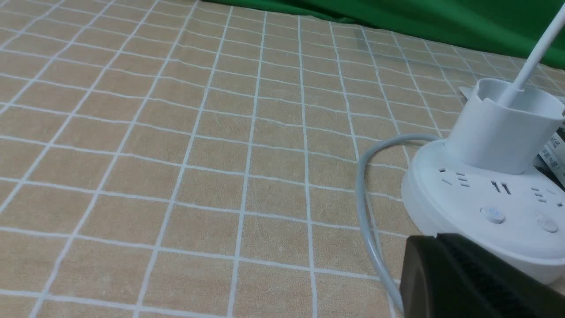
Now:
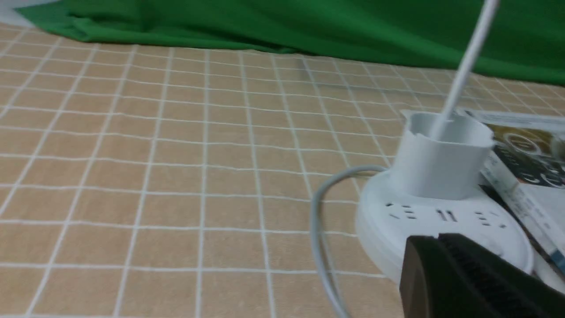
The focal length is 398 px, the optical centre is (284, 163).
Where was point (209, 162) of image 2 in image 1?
[259, 115]
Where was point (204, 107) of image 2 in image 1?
[258, 64]
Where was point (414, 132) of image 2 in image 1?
[481, 97]
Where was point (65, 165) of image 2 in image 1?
[120, 101]
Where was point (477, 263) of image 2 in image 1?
on the gripper
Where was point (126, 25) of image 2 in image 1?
out of view
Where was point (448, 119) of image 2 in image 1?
[519, 89]
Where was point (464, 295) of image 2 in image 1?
on the gripper
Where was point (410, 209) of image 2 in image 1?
[464, 177]
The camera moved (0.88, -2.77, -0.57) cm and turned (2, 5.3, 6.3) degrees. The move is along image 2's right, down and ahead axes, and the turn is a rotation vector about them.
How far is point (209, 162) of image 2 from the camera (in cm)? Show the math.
Same point in image 1: (259, 115)
Lens distortion: small
Corrected for the turn = (259, 115) rotated by (-2, -5.3, -6.3) degrees = (218, 134)
Shift in y = 134 − 162 = -28 px
Pixels from centre = 134 − 163 = -29 px
Depth = (focal length × move down − pixels from centre × move ahead) / shift = (398 × (-2.77) − (-29) × (-0.57)) / (-28) = (-1102.46 − 16.53) / (-28) = -1118.99 / (-28) = 40.0 cm
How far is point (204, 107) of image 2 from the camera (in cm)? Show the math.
Same point in image 1: (258, 64)
Lens distortion: small
Corrected for the turn = (258, 64) rotated by (-2, -5.3, -6.3) degrees = (211, 83)
Shift in y = 83 − 107 = -24 px
Pixels from centre = 83 − 163 = -80 px
Depth = (focal length × move down − pixels from centre × move ahead) / shift = (398 × (-2.77) − (-80) × (-0.57)) / (-24) = (-1102.46 − 45.6) / (-24) = -1148.06 / (-24) = 47.8 cm
